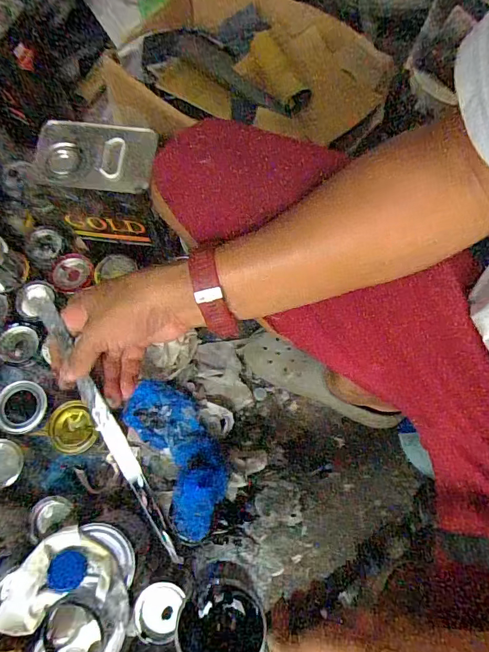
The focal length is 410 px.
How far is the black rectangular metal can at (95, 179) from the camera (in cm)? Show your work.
Endpoints: (43, 125), (178, 253)
Real size: about 29.2 cm
Apparent size = sqrt((178 - 43)^2 + (253 - 125)^2) = 186 px
Depth = focal length * real size / apparent size = 410 * 29.2 / 186 = 64.4 cm
